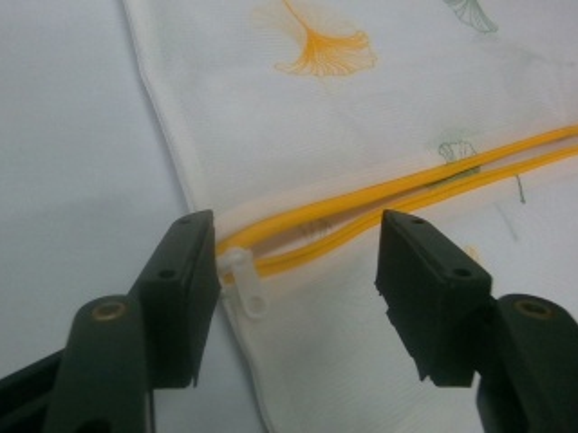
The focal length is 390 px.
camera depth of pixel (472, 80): 0.213 m.
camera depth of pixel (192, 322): 0.073 m.
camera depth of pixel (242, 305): 0.128 m.
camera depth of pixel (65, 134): 0.126 m.
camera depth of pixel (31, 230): 0.114 m.
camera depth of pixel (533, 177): 0.207 m.
